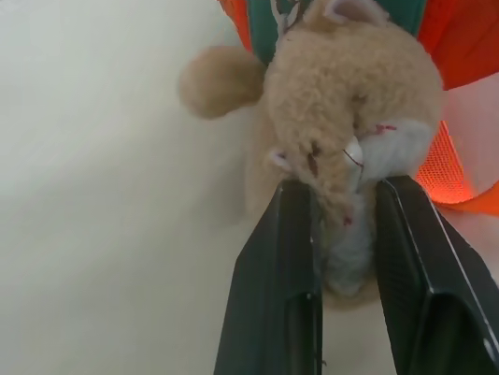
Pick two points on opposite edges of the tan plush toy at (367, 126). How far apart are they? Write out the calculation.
Physical size: about 5.9 cm
Edges: (246, 199), (441, 83)
Size in pixels = sqrt((441 - 246)^2 + (199 - 83)^2) = 227 px
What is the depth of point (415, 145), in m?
0.08
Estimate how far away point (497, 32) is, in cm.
10.7
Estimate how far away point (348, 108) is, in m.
0.08
